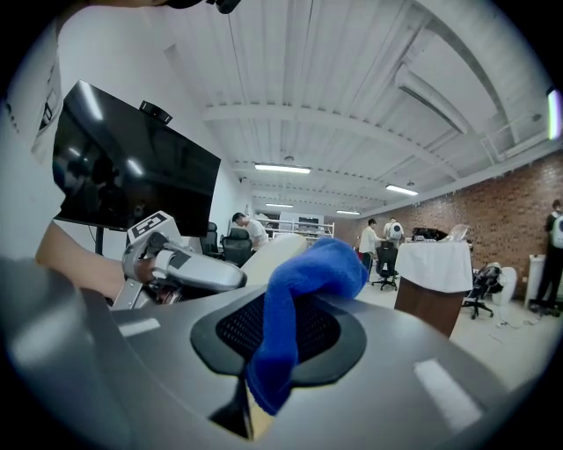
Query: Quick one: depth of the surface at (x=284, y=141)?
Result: I'd estimate 2419 mm.
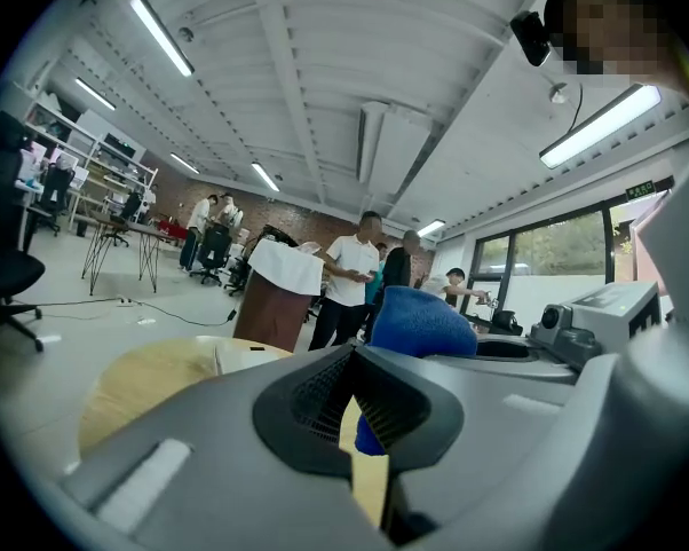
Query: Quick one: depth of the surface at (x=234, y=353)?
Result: I'd estimate 342 mm.
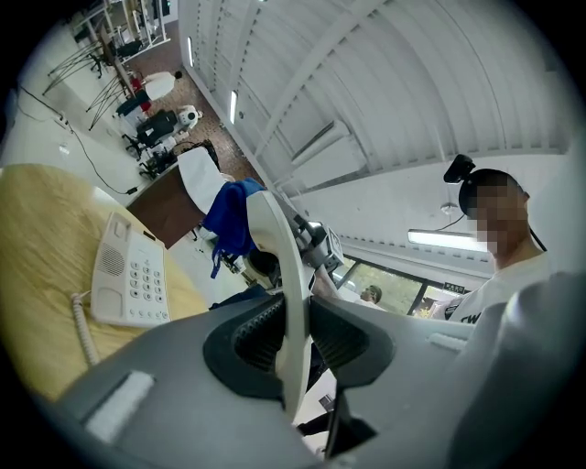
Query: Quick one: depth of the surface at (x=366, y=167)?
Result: I'd estimate 1924 mm.
